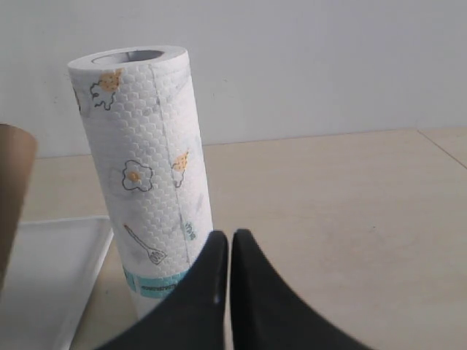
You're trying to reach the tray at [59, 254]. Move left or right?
Left.
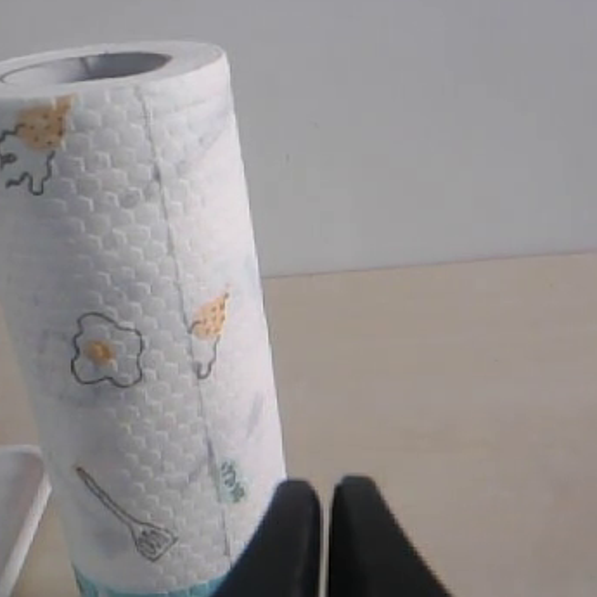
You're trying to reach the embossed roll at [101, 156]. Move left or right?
Left.
